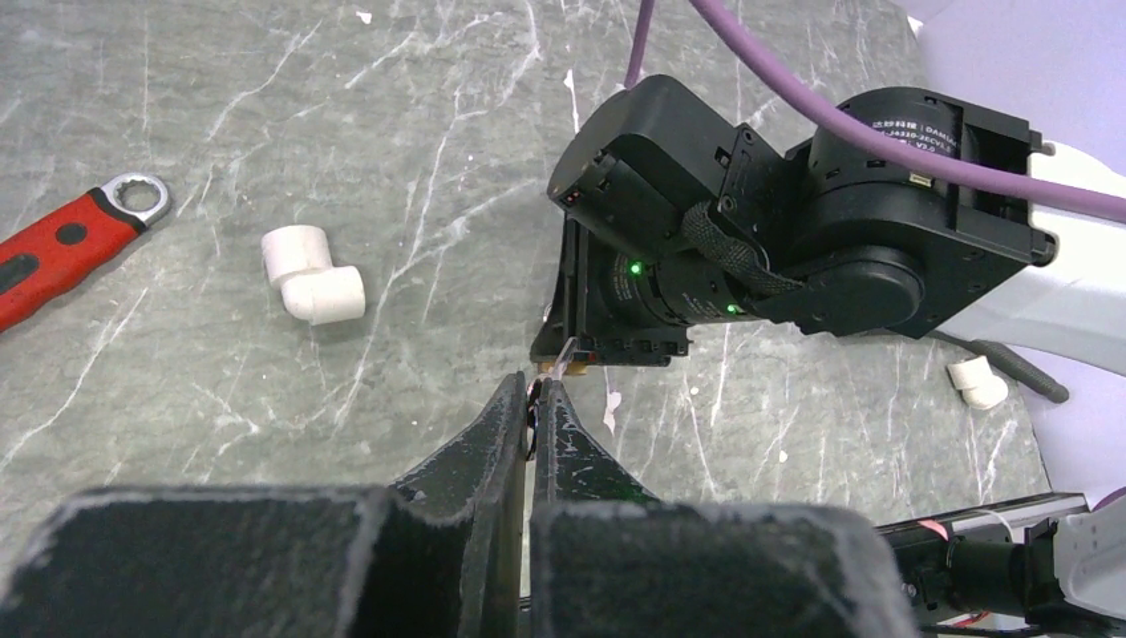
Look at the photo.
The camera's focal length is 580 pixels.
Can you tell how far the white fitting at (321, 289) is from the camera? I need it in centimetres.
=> About 34 centimetres
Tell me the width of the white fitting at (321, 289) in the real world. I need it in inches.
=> About 2 inches
